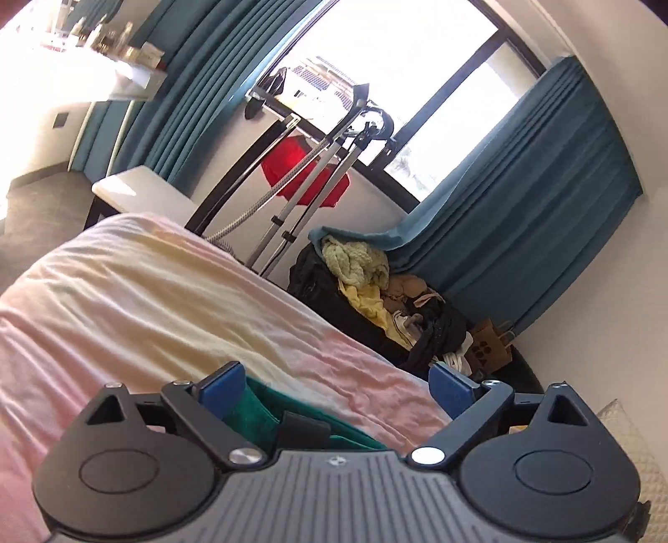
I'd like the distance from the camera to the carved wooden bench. I can't find the carved wooden bench in this picture.
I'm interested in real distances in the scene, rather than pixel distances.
How far off is pixel (576,162) from pixel (365,456)? 6.9 feet.
Give a pixel on the red garment, and its distance along the optical axis in feet. (281,161), 3.5 feet
Locate a bed with one point. (167,301)
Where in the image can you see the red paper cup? I don't see any red paper cup in this image.
Where in the image can you see the white bench? (142,192)
